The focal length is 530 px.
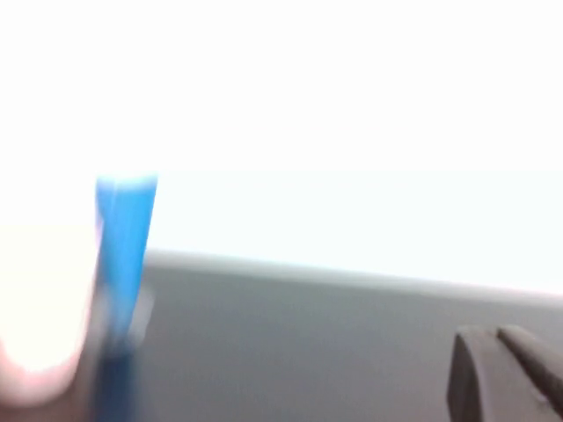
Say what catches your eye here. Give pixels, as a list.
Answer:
- cone cup [127, 238]
- pink cup [35, 334]

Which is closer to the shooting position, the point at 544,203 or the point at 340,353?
the point at 340,353

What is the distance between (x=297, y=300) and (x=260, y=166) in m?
0.143

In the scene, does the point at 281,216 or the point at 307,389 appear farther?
the point at 281,216

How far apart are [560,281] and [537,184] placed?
0.401 feet

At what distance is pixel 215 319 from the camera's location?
455 mm

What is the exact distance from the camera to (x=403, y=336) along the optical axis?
46.9 centimetres

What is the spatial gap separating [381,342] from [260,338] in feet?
0.342

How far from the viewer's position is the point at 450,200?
0.579m

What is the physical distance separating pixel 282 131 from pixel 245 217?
102mm

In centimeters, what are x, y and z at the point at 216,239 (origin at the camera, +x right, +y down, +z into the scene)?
(-6.2, 2.4, 57.4)

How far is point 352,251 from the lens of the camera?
0.595m

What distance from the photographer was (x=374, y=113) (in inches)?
21.34

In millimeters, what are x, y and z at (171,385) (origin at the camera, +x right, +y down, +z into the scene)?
(-71, 116, 368)

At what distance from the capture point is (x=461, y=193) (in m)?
0.577

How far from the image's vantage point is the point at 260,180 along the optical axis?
1.833 feet

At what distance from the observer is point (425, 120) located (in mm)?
549
